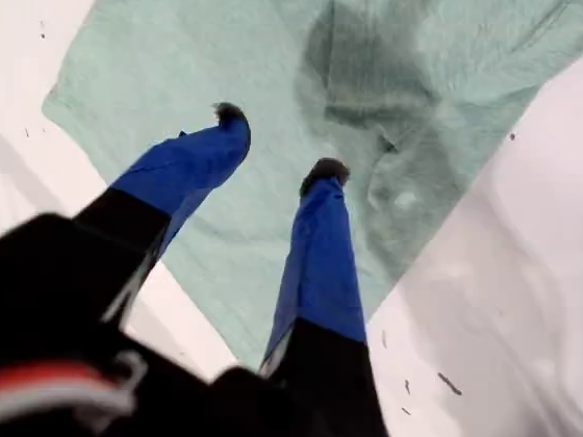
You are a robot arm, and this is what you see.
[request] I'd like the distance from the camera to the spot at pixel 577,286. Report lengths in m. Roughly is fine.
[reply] 0.23 m
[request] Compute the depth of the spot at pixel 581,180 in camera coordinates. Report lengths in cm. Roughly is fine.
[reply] 21 cm
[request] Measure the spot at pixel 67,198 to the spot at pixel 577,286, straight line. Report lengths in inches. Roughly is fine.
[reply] 14 in
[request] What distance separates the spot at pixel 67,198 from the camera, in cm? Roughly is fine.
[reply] 40 cm
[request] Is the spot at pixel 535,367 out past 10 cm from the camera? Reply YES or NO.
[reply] YES
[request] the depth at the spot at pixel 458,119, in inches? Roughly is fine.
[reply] 9 in
